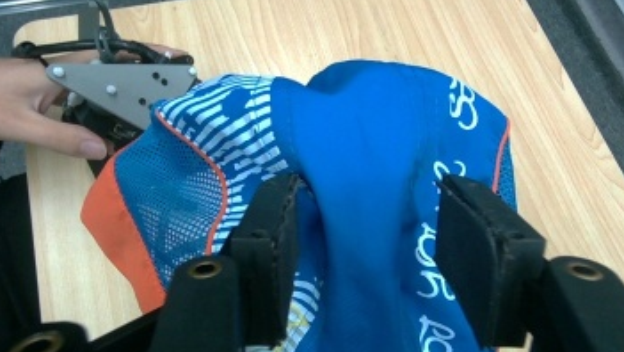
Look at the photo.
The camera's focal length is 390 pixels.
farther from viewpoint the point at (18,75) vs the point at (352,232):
The point at (18,75)
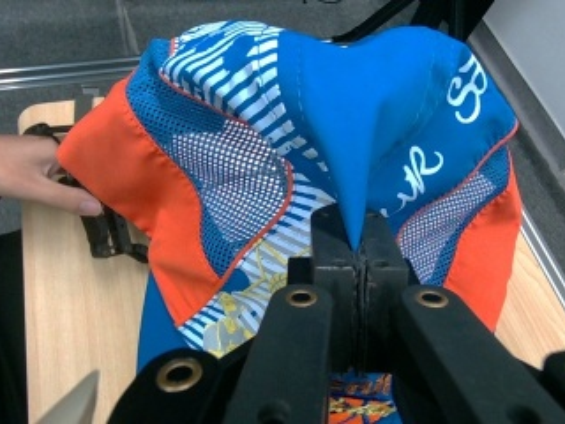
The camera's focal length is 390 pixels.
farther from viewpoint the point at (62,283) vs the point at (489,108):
The point at (62,283)
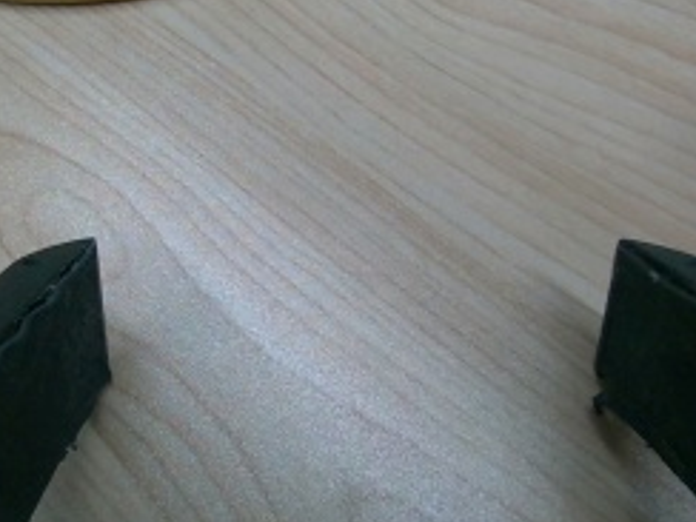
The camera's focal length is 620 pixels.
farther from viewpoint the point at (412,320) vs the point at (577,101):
The point at (577,101)
